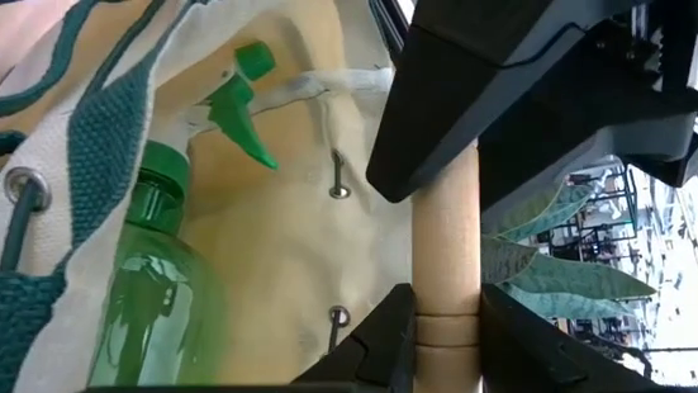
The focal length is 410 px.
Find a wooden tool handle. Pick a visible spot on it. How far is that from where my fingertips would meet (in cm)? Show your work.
Where the fingertips would meet: at (440, 300), depth ~ 10.9 cm
Wooden tool handle: at (446, 278), depth ~ 9.8 cm
Forward = object depth - fingertip depth = 9.8 - 10.9 = -1.1 cm
Right of the fingertips ~ 0.0 cm
Down from the fingertips ~ -0.7 cm
Total distance = sqrt(forward**2 + right**2 + down**2) = sqrt((-1.1)**2 + 0.0**2 + (-0.7)**2) = 1.3 cm
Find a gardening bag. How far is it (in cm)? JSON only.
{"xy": [271, 232], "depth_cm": 19.4}
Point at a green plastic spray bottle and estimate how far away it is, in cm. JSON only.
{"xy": [160, 349], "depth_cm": 15.0}
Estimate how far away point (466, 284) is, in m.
0.099
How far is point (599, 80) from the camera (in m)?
0.121
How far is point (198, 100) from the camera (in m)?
0.191
